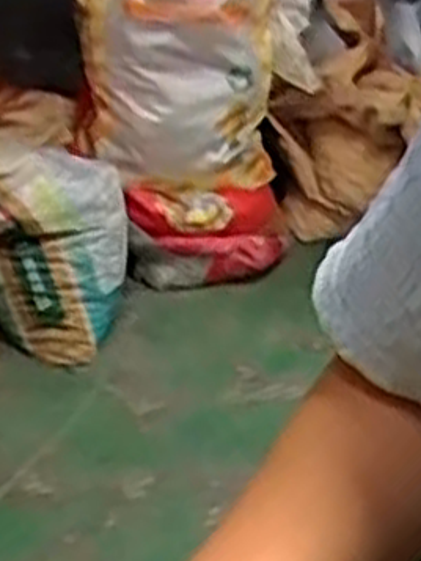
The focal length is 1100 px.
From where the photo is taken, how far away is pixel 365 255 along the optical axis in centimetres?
36.5

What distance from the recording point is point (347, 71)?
2102 mm

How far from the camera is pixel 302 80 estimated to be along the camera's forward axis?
2072 millimetres

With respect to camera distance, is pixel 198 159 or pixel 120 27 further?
pixel 198 159

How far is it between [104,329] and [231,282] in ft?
0.912

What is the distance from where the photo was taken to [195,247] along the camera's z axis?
206.1cm

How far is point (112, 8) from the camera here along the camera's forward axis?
5.893 ft

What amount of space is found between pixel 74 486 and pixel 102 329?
0.400 metres

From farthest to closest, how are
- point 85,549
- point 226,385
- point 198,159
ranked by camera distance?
point 198,159
point 226,385
point 85,549

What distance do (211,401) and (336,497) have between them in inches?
56.74

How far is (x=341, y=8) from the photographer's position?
2.191 meters

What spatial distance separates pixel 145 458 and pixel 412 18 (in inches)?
52.16

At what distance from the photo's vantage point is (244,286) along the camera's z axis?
82.27 inches

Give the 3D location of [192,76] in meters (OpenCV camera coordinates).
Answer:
(-0.029, -0.355, 1.975)

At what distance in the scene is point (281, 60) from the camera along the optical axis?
199.9 centimetres

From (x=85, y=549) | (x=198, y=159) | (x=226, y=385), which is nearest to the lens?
(x=85, y=549)

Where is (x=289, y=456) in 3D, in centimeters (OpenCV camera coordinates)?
(2.8, 6.3, 39.0)

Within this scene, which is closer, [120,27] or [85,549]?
[85,549]

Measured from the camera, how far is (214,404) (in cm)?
179.7

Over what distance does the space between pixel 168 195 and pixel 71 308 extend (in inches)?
11.77

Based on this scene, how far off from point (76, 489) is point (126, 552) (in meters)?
0.179

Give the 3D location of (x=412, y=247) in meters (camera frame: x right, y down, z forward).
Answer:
(0.063, -0.010, 0.342)
